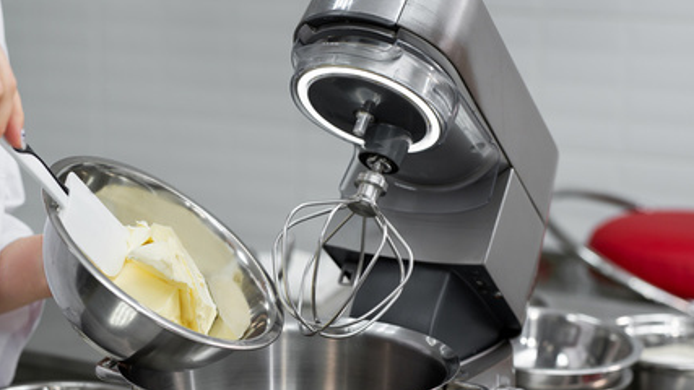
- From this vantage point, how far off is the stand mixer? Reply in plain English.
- I'd say 140 cm.
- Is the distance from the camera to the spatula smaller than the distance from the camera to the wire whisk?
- Yes
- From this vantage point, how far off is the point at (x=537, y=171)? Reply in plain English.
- Maybe 141 cm.
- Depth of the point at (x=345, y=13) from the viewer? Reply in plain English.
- It's roughly 124 cm from the lens.
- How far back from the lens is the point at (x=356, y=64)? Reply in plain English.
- I'd estimate 124 cm.
